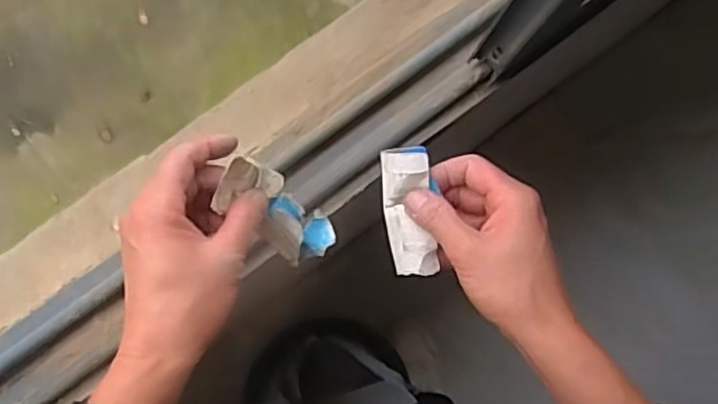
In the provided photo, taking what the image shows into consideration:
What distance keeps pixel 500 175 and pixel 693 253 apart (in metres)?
1.61

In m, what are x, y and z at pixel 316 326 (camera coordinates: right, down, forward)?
(-0.068, 0.203, 1.096)

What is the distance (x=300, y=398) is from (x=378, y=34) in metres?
0.62

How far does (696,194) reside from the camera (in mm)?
1726

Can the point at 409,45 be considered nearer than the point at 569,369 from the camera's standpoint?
No

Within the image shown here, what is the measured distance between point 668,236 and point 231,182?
5.371 feet

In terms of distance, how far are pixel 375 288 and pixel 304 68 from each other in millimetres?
940

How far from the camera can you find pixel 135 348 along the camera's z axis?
38.2 centimetres

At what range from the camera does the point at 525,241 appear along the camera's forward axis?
408 millimetres

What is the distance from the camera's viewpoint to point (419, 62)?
0.59m

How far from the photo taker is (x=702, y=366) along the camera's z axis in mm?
1751

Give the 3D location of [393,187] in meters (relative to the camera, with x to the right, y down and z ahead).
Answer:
(0.024, -0.009, 0.458)

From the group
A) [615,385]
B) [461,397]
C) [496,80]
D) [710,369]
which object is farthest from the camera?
[710,369]

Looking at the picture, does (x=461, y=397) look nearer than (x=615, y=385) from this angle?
No

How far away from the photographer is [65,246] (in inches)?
22.28

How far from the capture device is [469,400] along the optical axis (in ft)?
4.46

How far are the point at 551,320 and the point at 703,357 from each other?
63.55 inches

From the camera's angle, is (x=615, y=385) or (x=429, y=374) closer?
(x=615, y=385)

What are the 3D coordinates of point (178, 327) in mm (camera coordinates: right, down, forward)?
(-101, 71, 384)

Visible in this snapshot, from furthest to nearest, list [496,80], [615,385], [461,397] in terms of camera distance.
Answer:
[461,397]
[496,80]
[615,385]

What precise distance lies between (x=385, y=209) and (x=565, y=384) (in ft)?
0.54

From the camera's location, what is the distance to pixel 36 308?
1.787 ft

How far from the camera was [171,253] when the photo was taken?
388mm
